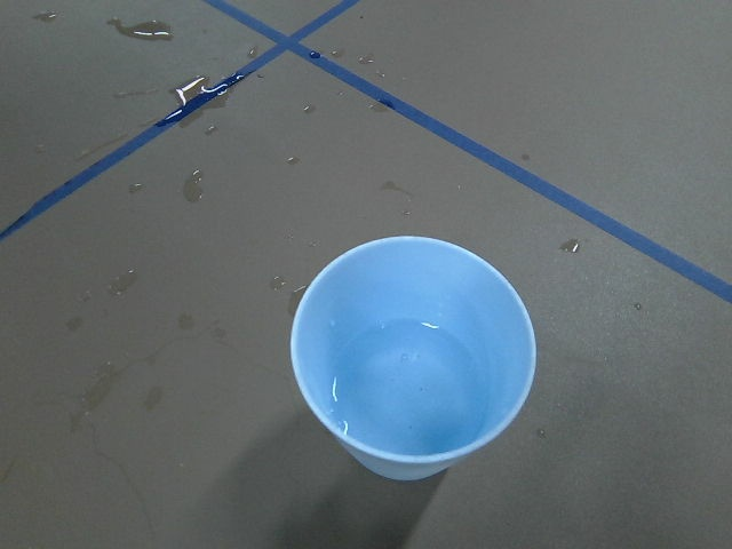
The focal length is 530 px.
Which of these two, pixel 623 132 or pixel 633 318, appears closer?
pixel 633 318

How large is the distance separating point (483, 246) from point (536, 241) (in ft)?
0.096

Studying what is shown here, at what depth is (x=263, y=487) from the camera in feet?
0.736

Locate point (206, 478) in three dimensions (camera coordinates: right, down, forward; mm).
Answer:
(-69, 89, 227)

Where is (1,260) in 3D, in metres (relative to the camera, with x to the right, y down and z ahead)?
(-0.201, -0.007, 0.291)

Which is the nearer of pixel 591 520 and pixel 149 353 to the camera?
pixel 591 520

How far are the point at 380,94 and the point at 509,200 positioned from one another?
117 millimetres

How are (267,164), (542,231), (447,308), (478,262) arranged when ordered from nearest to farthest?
(478,262)
(447,308)
(542,231)
(267,164)

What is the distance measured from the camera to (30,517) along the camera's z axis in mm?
221

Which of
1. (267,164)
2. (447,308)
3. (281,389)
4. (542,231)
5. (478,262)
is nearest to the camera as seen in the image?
(478,262)

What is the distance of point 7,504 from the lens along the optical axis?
22.4 cm

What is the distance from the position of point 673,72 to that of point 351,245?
0.250 metres

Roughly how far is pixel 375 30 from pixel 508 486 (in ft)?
1.037

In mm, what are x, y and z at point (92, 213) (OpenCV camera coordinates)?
(-159, -34, 305)

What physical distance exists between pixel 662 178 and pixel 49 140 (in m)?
0.377

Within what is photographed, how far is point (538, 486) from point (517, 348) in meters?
0.083

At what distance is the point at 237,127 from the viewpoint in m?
0.337

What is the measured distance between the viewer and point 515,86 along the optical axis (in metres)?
0.348

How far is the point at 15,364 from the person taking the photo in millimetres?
258

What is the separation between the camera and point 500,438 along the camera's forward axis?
0.232 m

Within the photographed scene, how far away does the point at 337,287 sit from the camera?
190 millimetres

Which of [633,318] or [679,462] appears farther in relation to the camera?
[633,318]

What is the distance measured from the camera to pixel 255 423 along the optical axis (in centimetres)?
23.9
